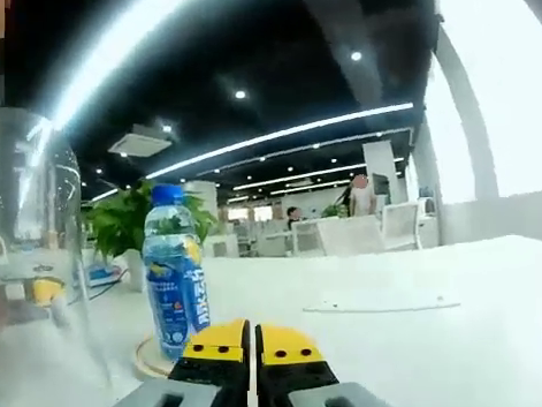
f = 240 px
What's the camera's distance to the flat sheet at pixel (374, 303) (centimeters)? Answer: 40.1 cm
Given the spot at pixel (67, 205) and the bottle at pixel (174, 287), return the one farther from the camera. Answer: the bottle at pixel (174, 287)
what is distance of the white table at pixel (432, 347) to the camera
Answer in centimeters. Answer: 20.3 cm
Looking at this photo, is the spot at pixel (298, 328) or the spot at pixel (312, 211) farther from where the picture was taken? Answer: the spot at pixel (312, 211)
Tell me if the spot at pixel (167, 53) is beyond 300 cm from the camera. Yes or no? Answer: no
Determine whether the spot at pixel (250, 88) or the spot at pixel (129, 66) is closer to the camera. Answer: the spot at pixel (129, 66)
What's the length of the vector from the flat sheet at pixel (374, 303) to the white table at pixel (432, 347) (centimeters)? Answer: 19.8 cm
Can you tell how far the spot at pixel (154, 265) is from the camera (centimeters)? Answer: 23.0 cm
